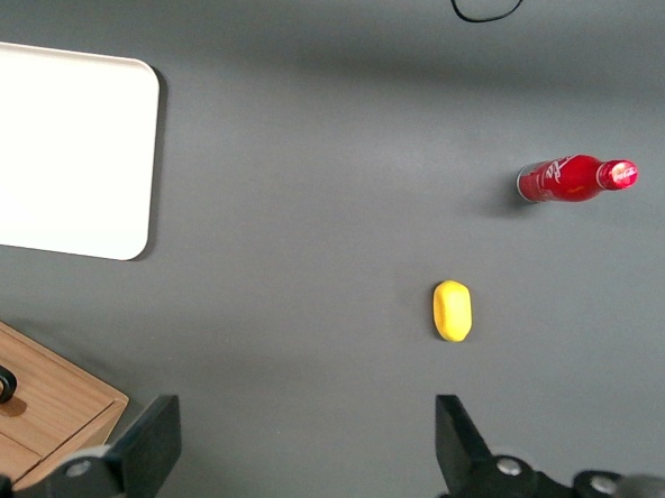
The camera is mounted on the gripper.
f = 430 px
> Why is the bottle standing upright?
It isn't; it's lying on its side.
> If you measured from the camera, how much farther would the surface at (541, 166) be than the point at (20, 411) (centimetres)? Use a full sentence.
The additional distance from the camera to the surface at (541, 166), beyond the point at (20, 411), is 7.4 cm.
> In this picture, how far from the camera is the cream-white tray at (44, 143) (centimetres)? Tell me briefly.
The cream-white tray at (44, 143) sits 57.4 cm from the camera.
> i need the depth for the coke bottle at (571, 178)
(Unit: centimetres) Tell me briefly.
The coke bottle at (571, 178) sits 46.0 cm from the camera.
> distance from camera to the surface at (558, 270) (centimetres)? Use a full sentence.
Measured from the camera, the surface at (558, 270) is 59.9 cm away.
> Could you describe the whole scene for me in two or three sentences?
A plain grey surface holds a red bottle lying on its side, a small yellow object with rounded ends, and a flat white tray-like item with rounded corners. A wooden box or cabinet with a black handle is partly visible at the lower left, and a bit of black cable shows at the top. Two dark gripper fingers reach in from the bottom edge.
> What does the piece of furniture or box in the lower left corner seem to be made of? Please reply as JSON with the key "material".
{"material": "wood"}
